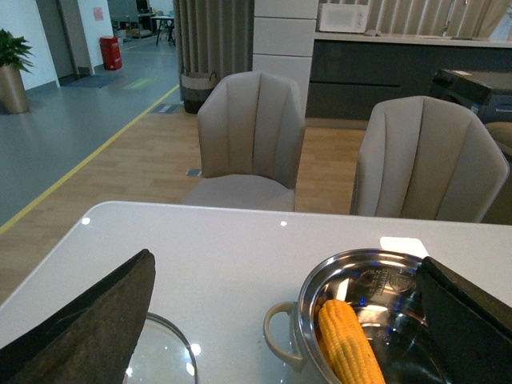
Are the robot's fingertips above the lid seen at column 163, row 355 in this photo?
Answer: yes
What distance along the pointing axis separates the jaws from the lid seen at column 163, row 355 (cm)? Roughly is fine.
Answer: 20
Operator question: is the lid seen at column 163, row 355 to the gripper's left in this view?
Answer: yes
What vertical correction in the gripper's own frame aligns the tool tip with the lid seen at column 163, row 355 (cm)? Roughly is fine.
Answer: 34 down
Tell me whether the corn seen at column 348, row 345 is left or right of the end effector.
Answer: right
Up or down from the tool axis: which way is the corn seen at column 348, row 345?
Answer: down
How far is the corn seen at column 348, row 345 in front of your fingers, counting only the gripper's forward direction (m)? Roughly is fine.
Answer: 0.14
